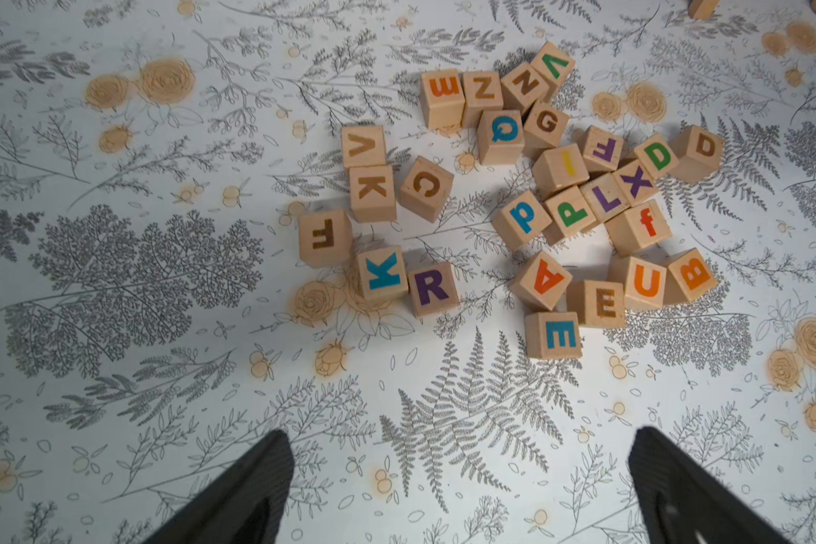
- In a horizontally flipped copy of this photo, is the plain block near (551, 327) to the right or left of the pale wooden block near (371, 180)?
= left
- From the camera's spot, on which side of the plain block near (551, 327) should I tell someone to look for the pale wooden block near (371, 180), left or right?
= left
